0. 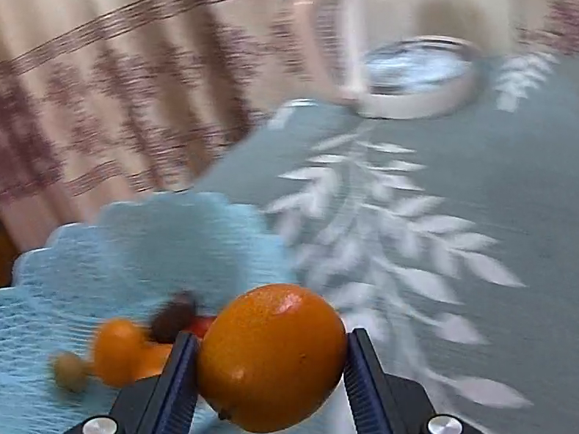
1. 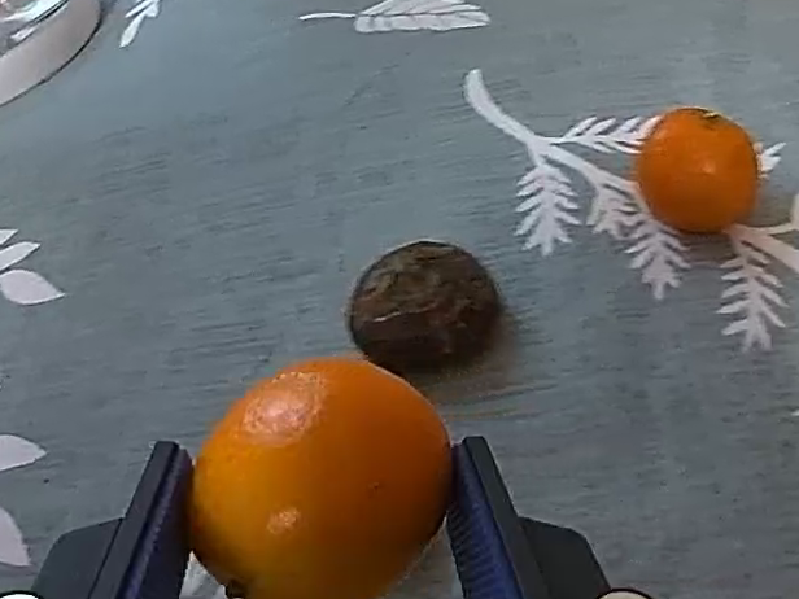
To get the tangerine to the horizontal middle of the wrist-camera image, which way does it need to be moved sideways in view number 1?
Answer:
Left.
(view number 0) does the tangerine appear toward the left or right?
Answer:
Left.
